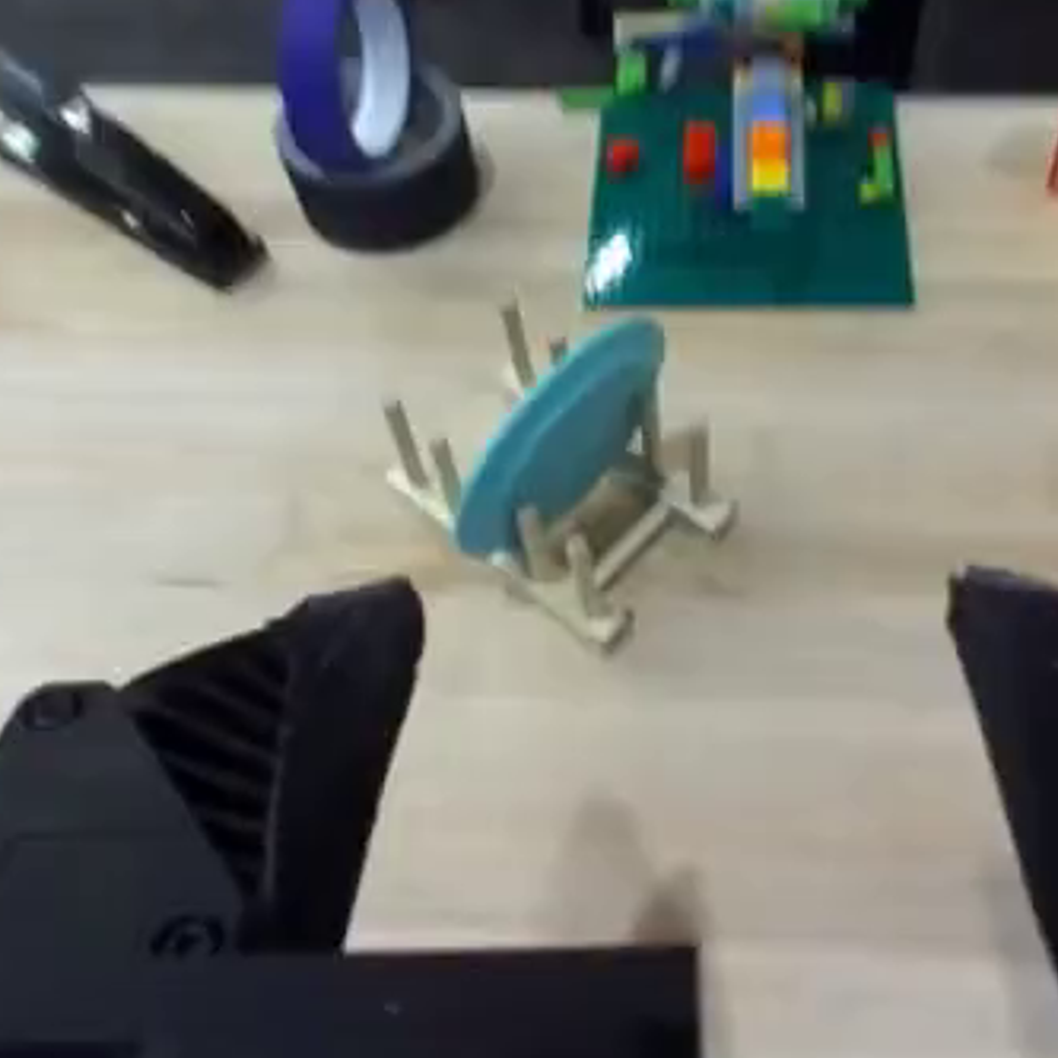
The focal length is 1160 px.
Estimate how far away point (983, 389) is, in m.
0.53
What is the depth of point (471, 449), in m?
0.52
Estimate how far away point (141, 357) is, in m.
0.56
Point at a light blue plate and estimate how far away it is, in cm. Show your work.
Position in the image: (576, 417)
Edge pixels: (455, 544), (662, 338)
Apparent size = sqrt((662 - 455)^2 + (544 - 338)^2) = 292 px
Physical size: about 10.6 cm
Distance = focal length * physical size / apparent size = 1160 * 10.6 / 292 = 42.1 cm
